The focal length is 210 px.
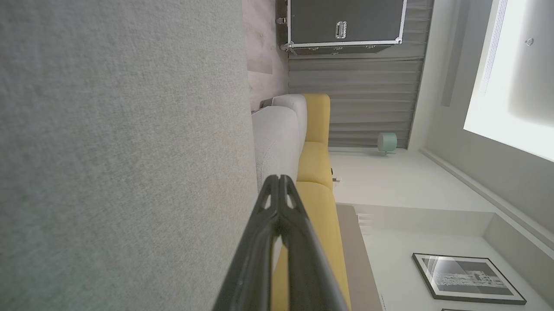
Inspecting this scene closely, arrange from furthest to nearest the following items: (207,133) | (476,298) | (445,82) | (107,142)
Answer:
(445,82), (476,298), (207,133), (107,142)

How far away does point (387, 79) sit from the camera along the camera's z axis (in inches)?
128.05

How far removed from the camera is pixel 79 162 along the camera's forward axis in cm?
9.5

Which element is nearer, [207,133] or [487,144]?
[207,133]

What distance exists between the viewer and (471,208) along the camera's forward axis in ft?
6.181

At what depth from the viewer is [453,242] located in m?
1.861

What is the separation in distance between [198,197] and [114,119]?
9.8 centimetres

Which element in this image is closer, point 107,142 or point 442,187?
point 107,142

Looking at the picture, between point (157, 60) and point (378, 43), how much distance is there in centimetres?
257.7

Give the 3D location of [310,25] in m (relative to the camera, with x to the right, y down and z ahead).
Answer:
(0.354, -1.464, 2.191)

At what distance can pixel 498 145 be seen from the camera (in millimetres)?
2079

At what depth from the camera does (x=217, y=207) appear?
22.5 cm

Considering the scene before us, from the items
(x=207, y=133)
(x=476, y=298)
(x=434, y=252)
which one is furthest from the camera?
(x=434, y=252)

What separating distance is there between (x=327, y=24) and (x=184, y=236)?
256.5cm

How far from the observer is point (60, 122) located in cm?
8.6

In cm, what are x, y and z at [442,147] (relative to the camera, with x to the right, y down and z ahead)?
(242.0, -24.9, 301.2)

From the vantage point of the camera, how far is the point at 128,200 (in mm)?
121

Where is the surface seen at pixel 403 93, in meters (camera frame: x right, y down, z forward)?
(1.996, -1.127, 3.294)

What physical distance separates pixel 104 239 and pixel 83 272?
0.056 ft

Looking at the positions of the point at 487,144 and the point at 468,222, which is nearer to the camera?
the point at 468,222

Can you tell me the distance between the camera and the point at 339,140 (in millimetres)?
3712

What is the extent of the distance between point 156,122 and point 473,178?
3.288m

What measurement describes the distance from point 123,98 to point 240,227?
225 mm
